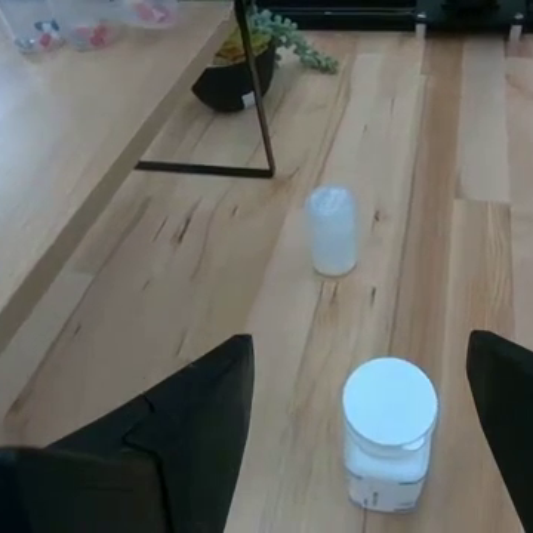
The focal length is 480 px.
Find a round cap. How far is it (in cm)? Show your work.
Position in the image: (391, 404)
Opposite edges: (342, 401), (437, 401)
Size in the image = 437 - 342 = 95 px
Real size: about 3.9 cm
Depth = focal length * real size / size in the image = 480 * 3.9 / 95 = 19.7 cm
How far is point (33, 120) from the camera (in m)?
0.243
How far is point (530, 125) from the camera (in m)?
0.450
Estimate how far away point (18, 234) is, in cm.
19.0
